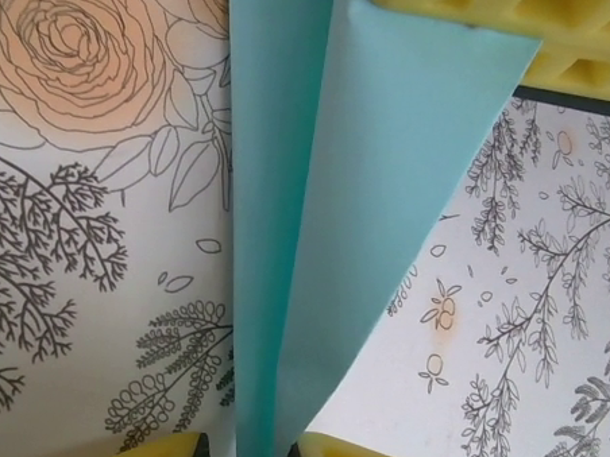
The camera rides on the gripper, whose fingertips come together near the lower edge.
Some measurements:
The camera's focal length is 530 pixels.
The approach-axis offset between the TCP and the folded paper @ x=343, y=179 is 1.7 centimetres.
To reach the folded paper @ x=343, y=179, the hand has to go right.
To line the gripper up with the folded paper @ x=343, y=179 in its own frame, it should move 1.6 centimetres to the right and 4.5 centimetres up.
